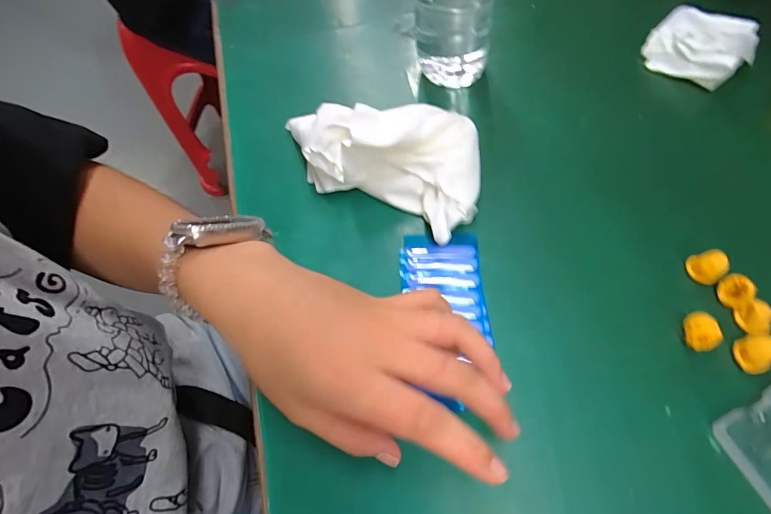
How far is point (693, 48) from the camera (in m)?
0.337
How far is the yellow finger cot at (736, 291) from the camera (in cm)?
26.8
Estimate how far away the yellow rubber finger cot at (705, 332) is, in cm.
25.8
